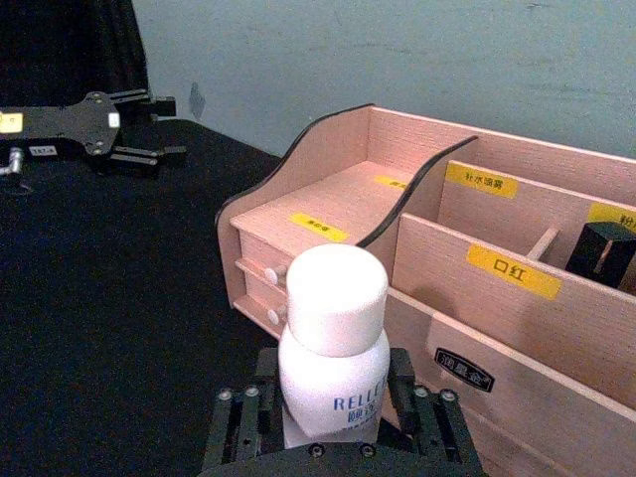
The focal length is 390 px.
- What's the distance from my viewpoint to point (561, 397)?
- roughly 16.3 cm
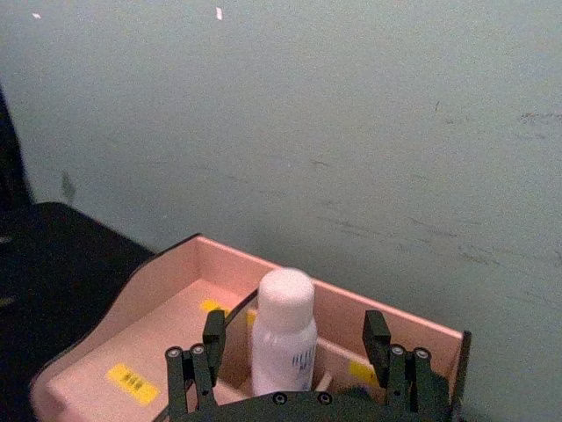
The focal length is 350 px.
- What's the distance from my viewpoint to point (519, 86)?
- roughly 23.9 cm
